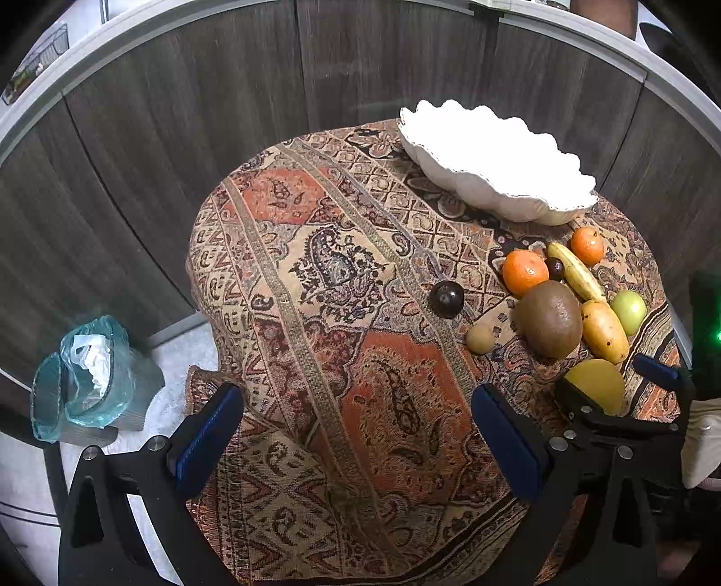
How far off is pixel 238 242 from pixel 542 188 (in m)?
0.417

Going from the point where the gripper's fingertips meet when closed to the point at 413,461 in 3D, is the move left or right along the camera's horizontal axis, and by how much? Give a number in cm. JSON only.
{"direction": "right", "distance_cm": 3.6}

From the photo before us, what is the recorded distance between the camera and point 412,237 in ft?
0.875

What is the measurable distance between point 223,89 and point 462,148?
398mm

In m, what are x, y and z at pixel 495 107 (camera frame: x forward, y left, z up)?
(0.481, -0.334, 0.480)

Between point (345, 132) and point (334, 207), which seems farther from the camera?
point (345, 132)

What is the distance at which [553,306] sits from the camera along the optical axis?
173 mm

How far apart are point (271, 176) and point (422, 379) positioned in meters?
0.310

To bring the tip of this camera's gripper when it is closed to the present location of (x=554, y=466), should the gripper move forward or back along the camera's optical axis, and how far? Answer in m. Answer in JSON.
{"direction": "back", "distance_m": 0.077}

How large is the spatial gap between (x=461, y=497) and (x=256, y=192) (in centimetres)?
37.2

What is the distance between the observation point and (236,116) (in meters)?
0.362

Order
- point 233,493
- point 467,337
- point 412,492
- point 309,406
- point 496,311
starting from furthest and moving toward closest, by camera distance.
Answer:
point 496,311, point 467,337, point 309,406, point 412,492, point 233,493

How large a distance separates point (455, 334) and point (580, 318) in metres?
0.111

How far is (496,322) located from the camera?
0.702ft

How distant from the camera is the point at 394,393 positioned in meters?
0.184

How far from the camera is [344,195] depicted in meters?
0.303

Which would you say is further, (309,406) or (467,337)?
(467,337)

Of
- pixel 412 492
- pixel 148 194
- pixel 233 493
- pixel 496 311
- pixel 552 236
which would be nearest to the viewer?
pixel 233 493

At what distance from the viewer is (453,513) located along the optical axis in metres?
0.132

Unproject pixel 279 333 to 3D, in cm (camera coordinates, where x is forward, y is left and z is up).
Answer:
(20.6, 6.0, -2.1)

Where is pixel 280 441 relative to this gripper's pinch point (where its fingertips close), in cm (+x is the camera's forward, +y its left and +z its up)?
(1.6, 4.5, -4.5)

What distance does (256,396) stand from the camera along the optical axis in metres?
0.179

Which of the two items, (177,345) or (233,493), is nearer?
(233,493)

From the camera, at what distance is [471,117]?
1.165 ft

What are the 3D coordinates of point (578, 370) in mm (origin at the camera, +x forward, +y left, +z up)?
(154, -165, -48)

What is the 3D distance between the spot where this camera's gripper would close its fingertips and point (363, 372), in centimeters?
6.3

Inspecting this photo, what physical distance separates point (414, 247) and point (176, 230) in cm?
48.6
